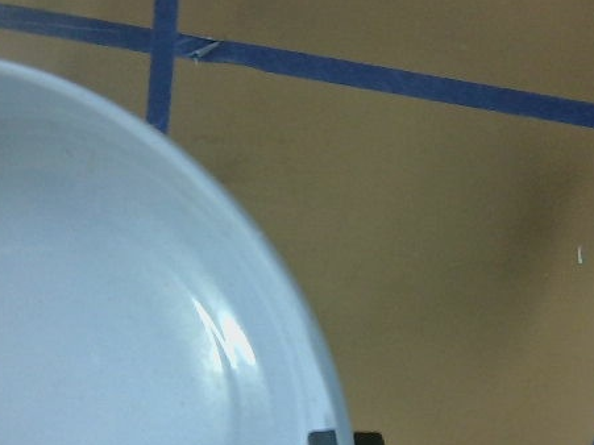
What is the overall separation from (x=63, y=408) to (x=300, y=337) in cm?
7.5

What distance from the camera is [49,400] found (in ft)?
0.557

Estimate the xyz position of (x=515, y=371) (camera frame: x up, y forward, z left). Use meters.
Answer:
(-0.073, 0.294, -0.106)

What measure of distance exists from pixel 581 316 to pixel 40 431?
23.5 cm

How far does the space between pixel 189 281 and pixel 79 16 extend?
15.5 cm

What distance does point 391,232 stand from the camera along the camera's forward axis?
0.908 feet

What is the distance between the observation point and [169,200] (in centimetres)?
15.1

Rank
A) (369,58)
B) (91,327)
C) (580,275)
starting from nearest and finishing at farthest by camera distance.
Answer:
(91,327) → (369,58) → (580,275)

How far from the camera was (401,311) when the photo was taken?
11.32 inches

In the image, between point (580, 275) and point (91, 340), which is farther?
point (580, 275)

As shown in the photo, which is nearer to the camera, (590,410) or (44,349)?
(44,349)

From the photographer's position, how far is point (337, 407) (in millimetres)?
146

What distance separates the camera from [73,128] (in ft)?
0.478

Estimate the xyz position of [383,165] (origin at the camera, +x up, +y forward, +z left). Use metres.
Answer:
(0.025, 0.268, -0.038)

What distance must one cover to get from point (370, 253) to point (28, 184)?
0.534ft

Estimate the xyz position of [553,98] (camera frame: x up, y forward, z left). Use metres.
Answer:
(0.052, 0.257, -0.107)

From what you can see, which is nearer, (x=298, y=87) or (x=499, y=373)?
(x=298, y=87)

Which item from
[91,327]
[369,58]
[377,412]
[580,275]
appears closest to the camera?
[91,327]

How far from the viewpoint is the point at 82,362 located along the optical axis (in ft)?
0.540

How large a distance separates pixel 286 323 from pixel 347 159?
0.133 m

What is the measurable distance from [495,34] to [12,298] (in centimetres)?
20.3

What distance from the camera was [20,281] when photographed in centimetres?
16.2

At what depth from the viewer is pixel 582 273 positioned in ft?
0.912
